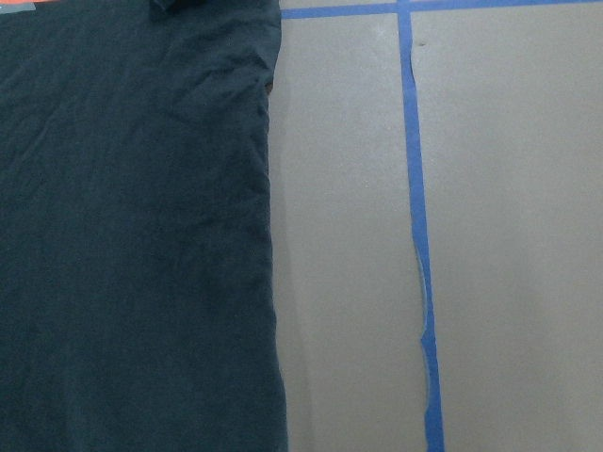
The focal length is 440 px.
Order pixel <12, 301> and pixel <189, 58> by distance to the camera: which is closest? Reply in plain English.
I'd say pixel <12, 301>.
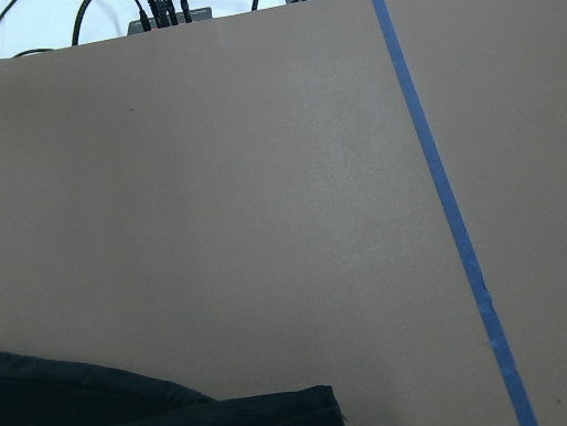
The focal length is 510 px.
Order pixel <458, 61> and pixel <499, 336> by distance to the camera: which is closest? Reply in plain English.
I'd say pixel <499, 336>.
